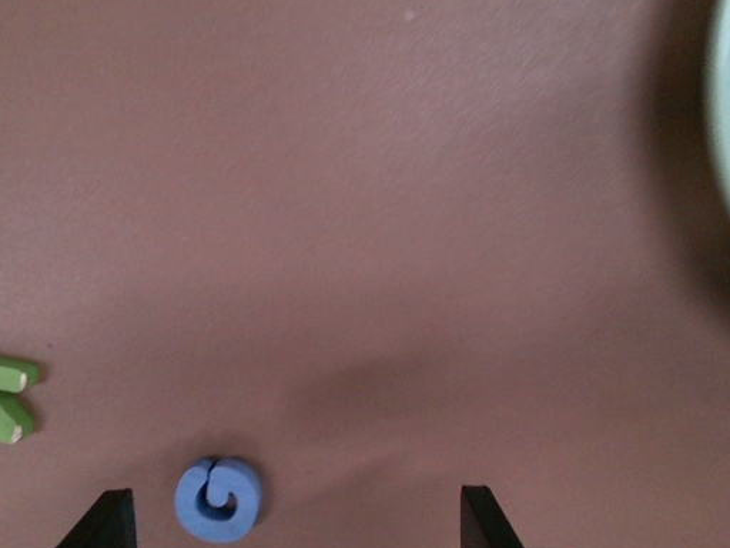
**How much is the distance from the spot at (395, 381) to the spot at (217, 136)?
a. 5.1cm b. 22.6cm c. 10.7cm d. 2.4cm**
c. 10.7cm

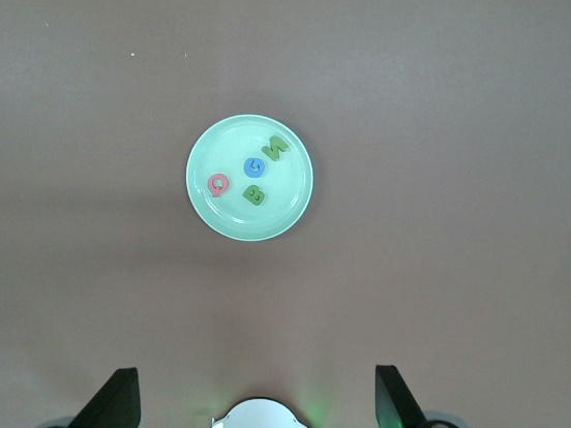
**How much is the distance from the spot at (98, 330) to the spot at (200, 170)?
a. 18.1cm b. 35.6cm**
b. 35.6cm

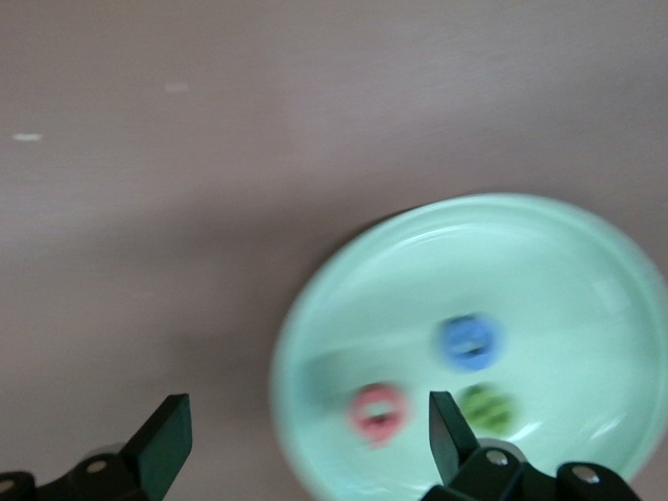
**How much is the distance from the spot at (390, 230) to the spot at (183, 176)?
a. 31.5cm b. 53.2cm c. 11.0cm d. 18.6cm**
c. 11.0cm

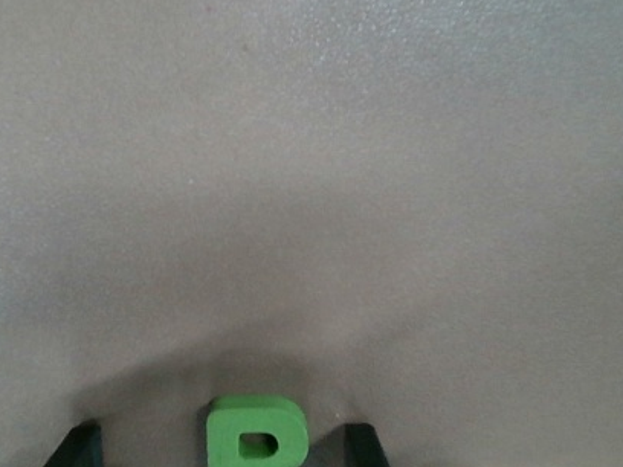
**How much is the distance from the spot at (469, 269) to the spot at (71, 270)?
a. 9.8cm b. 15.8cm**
a. 9.8cm

